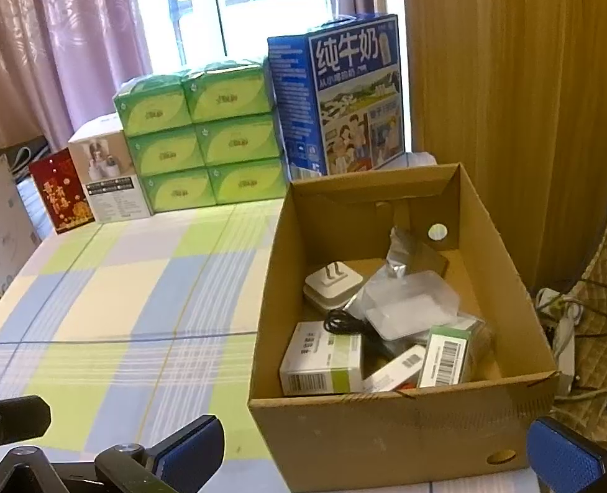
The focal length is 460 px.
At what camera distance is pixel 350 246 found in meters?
0.60

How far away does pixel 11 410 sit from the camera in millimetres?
163

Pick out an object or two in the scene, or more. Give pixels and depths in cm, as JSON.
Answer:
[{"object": "blue milk carton", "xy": [343, 97], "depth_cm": 71.8}]

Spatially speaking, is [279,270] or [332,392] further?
[279,270]

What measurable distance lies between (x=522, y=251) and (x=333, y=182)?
0.64m

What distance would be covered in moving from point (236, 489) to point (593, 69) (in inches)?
36.16

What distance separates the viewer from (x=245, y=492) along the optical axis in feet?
1.21

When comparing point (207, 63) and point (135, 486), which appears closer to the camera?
point (135, 486)

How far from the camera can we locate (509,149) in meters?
0.85

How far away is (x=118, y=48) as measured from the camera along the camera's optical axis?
1548 millimetres

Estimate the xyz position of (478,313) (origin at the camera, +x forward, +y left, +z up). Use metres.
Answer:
(0.498, -0.198, -0.074)

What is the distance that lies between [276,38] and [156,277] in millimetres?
400

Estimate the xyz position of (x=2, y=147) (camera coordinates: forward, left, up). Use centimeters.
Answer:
(180.1, 140.8, 49.9)

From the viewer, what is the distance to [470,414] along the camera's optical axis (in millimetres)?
285

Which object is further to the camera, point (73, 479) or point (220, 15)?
point (220, 15)

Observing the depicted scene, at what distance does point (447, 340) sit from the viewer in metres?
0.32

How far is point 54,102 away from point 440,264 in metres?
1.69

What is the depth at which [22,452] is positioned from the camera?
0.08 m
